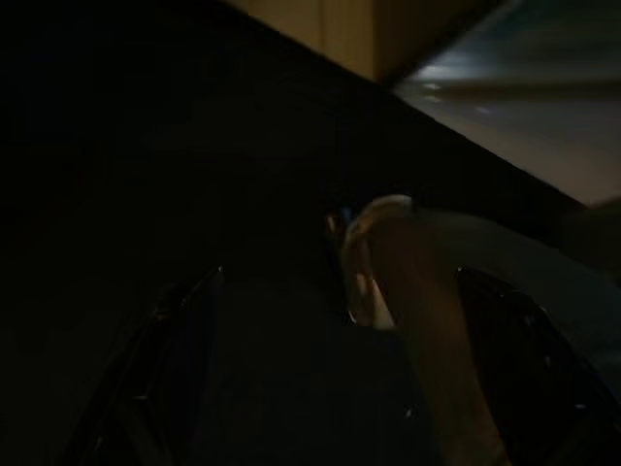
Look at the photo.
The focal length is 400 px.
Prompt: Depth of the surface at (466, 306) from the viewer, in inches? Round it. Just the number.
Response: 4

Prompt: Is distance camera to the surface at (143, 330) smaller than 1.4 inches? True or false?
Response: false

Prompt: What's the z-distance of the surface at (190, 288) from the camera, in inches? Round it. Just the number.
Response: 4

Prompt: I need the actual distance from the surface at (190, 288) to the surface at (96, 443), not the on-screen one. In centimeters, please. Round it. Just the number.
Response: 4

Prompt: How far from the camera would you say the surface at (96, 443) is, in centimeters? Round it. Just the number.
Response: 6

